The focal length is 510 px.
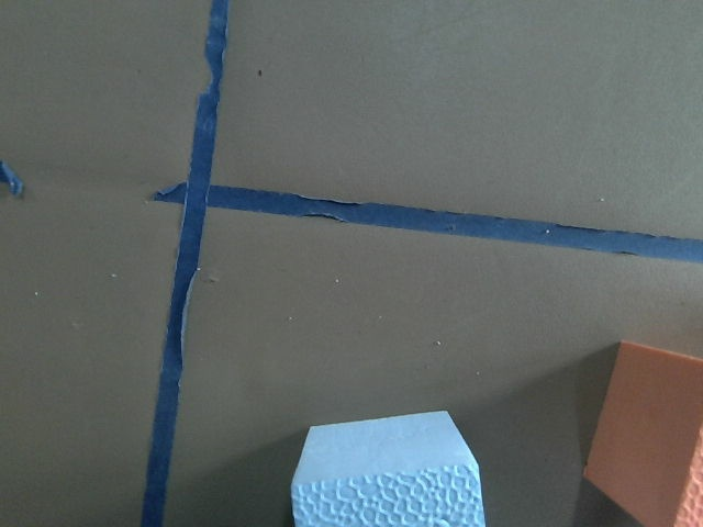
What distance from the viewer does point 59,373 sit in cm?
22.3

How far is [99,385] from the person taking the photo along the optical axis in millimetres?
223

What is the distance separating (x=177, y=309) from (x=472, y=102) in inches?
6.24

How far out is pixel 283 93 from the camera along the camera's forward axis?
0.739 ft

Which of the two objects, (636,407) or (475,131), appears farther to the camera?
(475,131)

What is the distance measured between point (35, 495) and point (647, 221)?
29.3 centimetres

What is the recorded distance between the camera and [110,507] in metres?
0.221

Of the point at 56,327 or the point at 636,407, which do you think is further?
the point at 56,327

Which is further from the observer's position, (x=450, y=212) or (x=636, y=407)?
(x=450, y=212)

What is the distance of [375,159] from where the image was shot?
0.224 m

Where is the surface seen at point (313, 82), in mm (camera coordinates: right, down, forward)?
(-17, -79, 225)

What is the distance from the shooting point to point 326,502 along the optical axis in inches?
6.32

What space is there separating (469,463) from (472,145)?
0.433ft

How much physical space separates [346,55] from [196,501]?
0.206m

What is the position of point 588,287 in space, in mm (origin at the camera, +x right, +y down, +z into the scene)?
(102, 11, 219)

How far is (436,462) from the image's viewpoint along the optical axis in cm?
16.4

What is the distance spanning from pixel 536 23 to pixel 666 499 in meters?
0.192

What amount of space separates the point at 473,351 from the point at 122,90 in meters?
0.194

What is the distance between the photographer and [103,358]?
0.223 m

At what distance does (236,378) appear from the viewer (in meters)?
0.222

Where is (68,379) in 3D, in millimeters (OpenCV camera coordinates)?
(-125, 52, 223)
